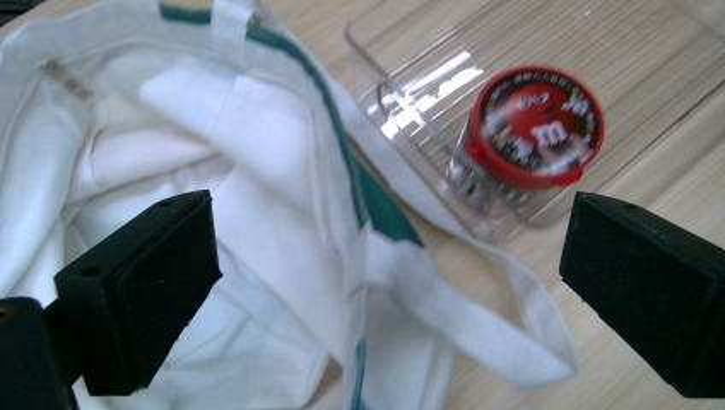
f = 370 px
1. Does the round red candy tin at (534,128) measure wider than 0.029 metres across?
yep
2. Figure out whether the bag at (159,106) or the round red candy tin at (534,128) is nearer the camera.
round red candy tin
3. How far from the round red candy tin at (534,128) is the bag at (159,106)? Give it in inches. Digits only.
9.2
